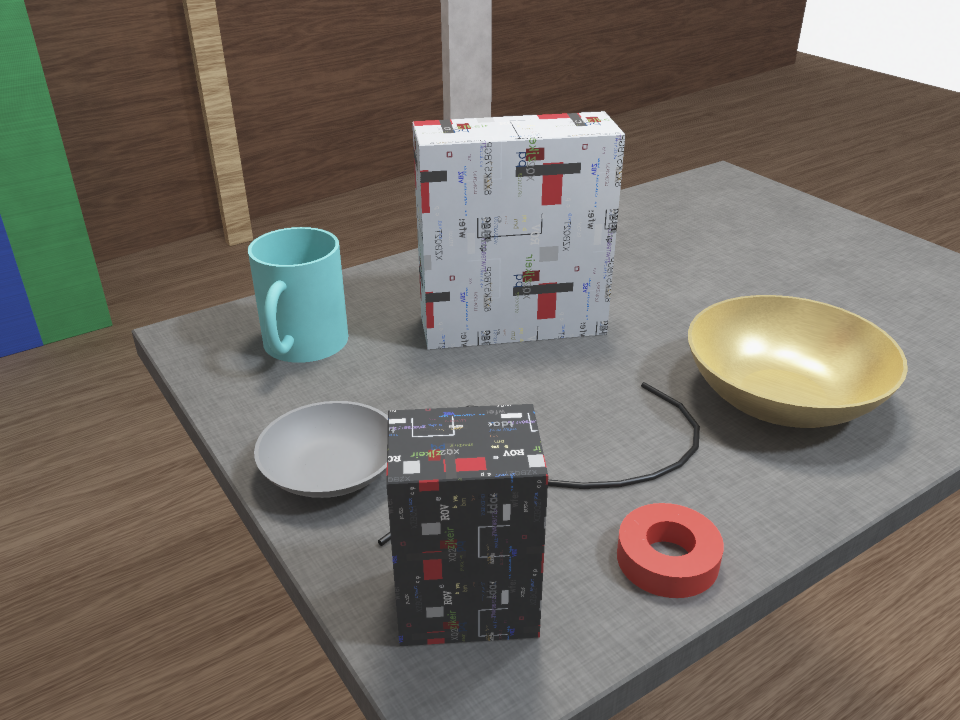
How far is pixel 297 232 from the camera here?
78.8cm

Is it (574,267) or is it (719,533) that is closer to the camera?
(719,533)

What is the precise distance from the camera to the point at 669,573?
541 millimetres

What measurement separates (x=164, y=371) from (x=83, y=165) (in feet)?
7.86

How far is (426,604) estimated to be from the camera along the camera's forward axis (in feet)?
1.64

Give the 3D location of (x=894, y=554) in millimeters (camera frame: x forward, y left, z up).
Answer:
(1854, -886, -416)

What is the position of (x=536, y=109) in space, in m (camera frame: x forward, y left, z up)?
(4.007, -0.261, 1.158)

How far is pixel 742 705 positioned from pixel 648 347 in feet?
3.38

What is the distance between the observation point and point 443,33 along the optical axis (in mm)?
3487

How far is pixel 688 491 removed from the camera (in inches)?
24.91

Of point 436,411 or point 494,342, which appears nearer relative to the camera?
point 436,411

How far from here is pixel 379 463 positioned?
0.65 m

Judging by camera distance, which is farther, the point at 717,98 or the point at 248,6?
the point at 717,98

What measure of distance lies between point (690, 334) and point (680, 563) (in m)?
0.23

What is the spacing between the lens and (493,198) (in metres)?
0.72

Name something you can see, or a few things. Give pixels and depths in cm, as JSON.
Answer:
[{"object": "mug", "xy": [299, 293], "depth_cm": 73.9}]

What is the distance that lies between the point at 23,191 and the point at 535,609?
2300mm

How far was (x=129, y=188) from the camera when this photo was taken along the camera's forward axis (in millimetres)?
2964
